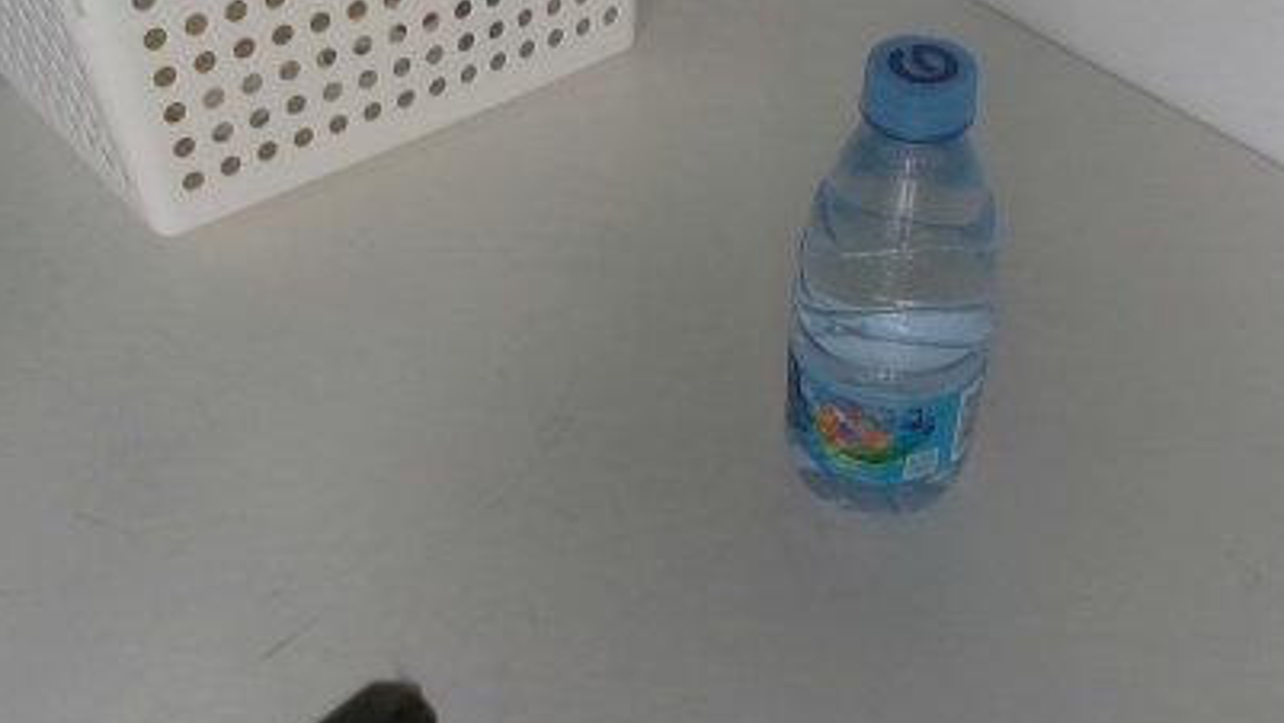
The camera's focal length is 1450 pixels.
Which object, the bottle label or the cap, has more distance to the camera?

bottle label

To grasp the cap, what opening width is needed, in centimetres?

3.1

